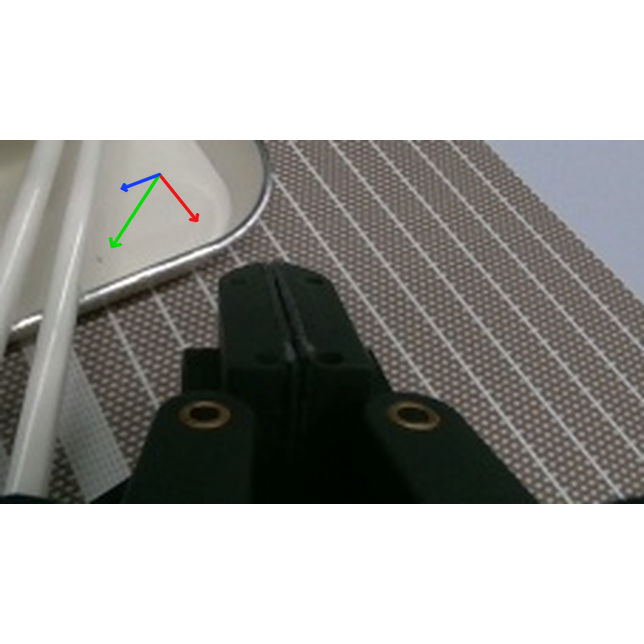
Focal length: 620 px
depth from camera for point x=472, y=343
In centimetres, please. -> 17.7
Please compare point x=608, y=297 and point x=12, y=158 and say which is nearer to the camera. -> point x=12, y=158
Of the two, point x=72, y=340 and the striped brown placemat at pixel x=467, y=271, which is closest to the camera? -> point x=72, y=340
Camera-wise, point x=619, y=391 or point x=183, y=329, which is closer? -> point x=183, y=329
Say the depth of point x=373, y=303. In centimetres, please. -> 17.5
